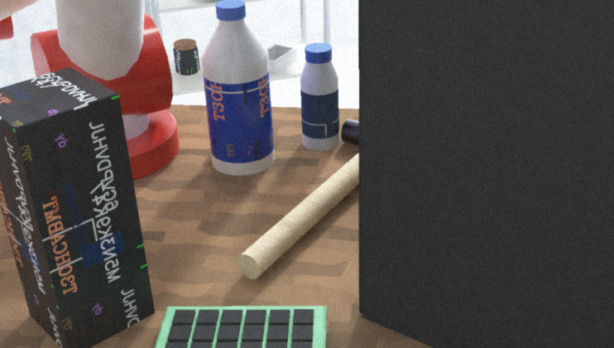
the bottle at pixel (x=237, y=94) range from camera: 80.2 centimeters
the box at pixel (x=68, y=205) z distance from camera: 55.9 centimeters
point (x=568, y=258) distance from viewpoint: 49.8 centimeters
point (x=565, y=255) camera range: 49.8 centimeters
point (x=273, y=243) depth (from camera): 69.6 centimeters
point (x=58, y=153) range from camera: 53.9 centimeters
